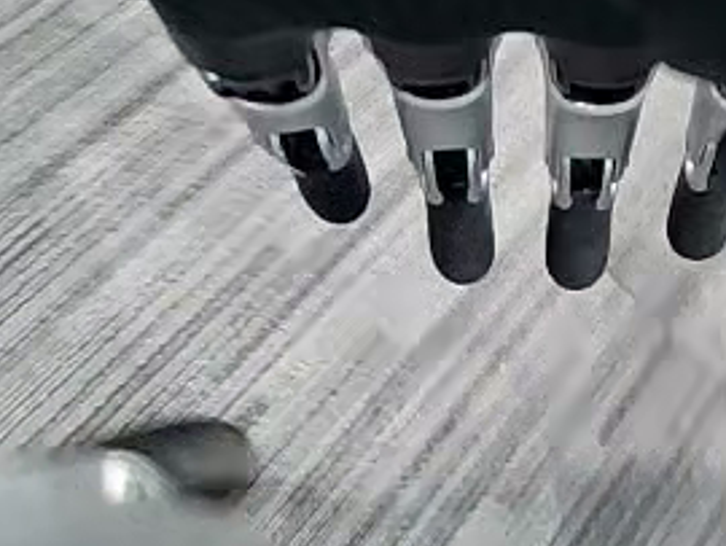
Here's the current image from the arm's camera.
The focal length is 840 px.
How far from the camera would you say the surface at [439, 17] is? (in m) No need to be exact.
approx. 0.08 meters
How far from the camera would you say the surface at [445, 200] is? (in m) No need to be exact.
approx. 0.17 meters
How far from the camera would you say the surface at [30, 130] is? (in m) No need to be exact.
approx. 0.57 meters
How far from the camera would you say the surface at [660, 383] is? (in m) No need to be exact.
approx. 0.65 meters
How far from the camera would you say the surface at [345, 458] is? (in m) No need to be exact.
approx. 0.57 meters
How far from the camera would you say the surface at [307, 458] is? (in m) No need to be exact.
approx. 0.57 meters
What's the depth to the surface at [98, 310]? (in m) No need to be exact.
approx. 0.56 meters
